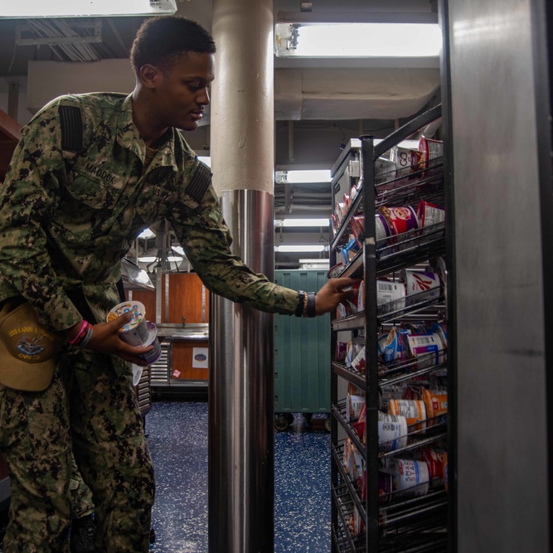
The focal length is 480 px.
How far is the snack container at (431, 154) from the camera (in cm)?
131.7
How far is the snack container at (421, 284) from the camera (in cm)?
133.3
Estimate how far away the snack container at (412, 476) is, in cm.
124.0
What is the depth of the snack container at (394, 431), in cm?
124.8
